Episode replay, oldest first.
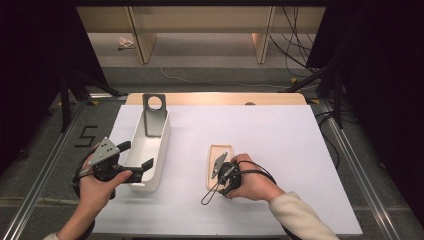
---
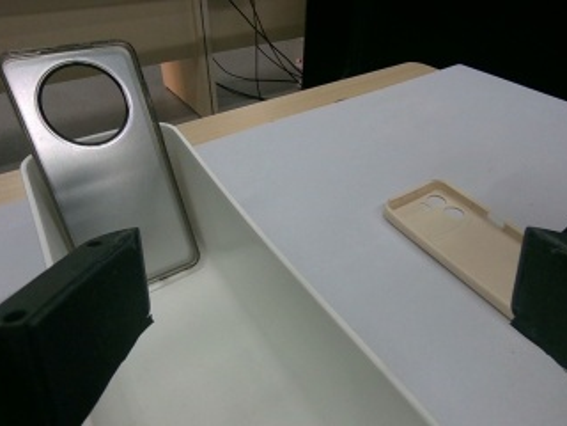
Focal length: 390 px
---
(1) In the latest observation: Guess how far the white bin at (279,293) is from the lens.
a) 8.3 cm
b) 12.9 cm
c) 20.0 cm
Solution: c) 20.0 cm
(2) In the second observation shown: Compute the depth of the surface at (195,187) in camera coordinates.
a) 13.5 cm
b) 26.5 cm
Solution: b) 26.5 cm
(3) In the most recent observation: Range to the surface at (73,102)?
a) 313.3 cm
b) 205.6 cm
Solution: b) 205.6 cm
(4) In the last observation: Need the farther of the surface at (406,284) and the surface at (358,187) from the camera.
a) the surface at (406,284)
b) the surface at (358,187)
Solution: b) the surface at (358,187)
